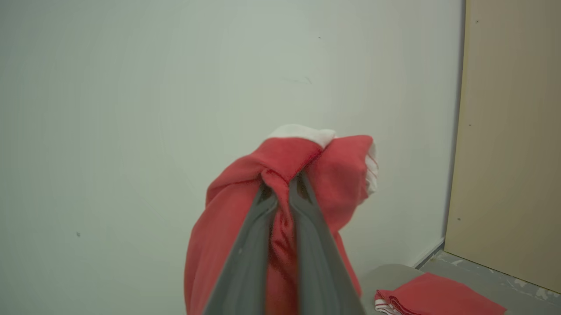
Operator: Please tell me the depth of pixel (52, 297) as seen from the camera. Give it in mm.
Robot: Roughly 283 mm.
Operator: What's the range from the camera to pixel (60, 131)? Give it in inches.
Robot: Estimated at 11.2 in.
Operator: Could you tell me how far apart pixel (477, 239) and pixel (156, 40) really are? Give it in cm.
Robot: Roughly 136.4 cm in a straight line.
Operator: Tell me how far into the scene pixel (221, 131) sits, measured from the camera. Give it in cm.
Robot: It's 40.5 cm away.
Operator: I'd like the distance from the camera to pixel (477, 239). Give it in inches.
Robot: That's 36.2 in.
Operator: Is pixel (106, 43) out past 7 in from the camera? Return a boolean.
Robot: true
